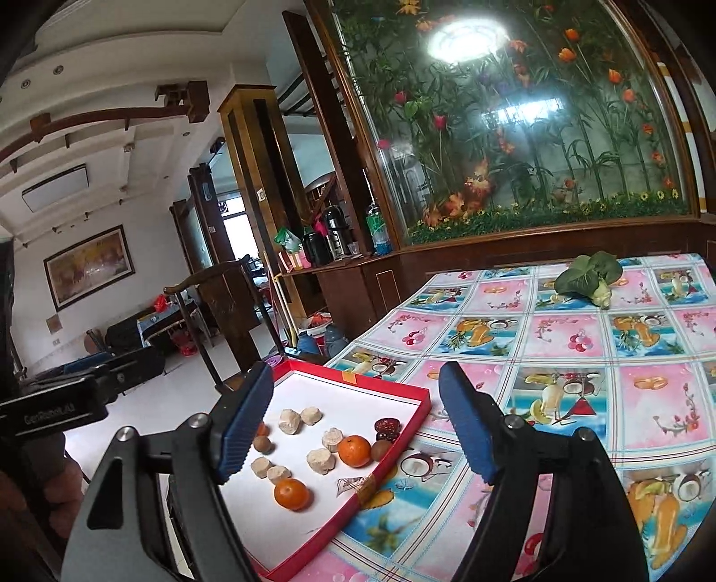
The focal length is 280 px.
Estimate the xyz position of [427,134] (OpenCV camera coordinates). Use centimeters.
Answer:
(39.0, -86.9, 127.2)

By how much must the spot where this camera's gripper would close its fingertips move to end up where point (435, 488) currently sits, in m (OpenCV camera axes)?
(0.071, 0.136, 0.066)

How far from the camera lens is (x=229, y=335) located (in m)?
1.16

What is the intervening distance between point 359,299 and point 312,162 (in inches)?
163.01

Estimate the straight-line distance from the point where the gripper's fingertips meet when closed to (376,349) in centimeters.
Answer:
36.1

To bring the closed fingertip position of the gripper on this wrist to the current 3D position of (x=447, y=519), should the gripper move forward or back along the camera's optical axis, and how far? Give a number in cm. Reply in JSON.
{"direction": "forward", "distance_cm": 3.0}

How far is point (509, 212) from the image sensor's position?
1196 millimetres

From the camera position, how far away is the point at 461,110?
1093 mm

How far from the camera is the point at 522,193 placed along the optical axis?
3.659 ft

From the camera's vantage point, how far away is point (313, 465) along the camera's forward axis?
241 mm

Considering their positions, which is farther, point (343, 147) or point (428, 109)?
point (343, 147)

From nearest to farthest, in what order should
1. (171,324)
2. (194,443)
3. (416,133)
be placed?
(194,443) < (416,133) < (171,324)

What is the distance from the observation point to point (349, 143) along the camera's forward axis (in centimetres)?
164.8

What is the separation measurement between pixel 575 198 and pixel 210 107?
3.21m

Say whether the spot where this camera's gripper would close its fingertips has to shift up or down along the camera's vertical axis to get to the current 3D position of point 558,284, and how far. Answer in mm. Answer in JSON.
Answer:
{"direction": "up", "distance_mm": 57}

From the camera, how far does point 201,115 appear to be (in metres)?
1.71

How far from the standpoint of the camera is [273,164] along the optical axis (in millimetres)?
2113

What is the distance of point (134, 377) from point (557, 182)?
1511 mm

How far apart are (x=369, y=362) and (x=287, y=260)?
182.0 centimetres

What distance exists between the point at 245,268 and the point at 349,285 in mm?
694

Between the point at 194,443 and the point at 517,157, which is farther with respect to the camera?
the point at 517,157

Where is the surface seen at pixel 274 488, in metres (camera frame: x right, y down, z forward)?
(-0.076, 0.183, 0.206)

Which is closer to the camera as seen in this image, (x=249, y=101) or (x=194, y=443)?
(x=194, y=443)

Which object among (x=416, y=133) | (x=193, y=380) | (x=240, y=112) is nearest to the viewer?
(x=416, y=133)

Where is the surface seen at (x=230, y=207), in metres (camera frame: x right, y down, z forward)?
(-2.469, -1.746, 4.865)

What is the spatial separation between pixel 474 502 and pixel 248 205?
257.1 centimetres

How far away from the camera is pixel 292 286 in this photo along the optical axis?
226.9 cm
